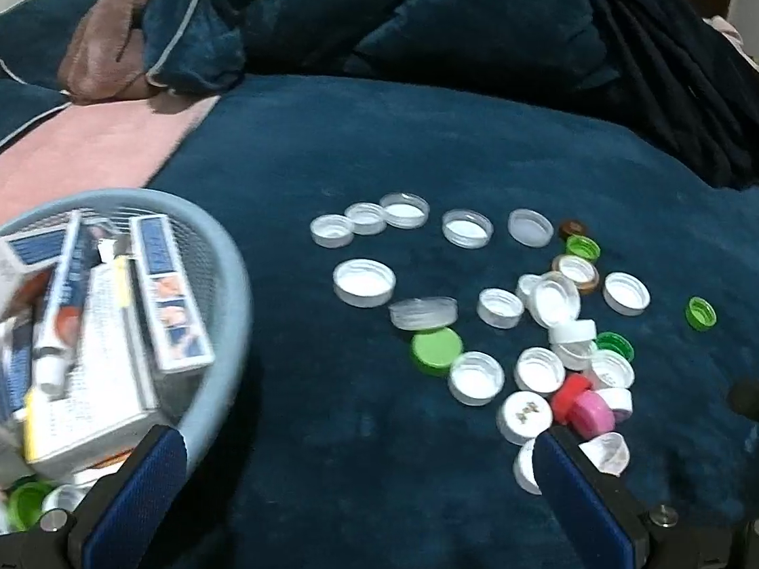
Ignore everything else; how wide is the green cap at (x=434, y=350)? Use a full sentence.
A gripper closing on the green cap at (x=434, y=350) needs an opening of about 2.7 cm.

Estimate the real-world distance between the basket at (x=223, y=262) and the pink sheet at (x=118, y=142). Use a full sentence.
The estimated distance from the pink sheet at (x=118, y=142) to the basket at (x=223, y=262) is 44.6 cm.

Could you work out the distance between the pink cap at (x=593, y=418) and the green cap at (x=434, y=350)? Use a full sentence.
The real-world distance between the pink cap at (x=593, y=418) and the green cap at (x=434, y=350) is approximately 10.1 cm.

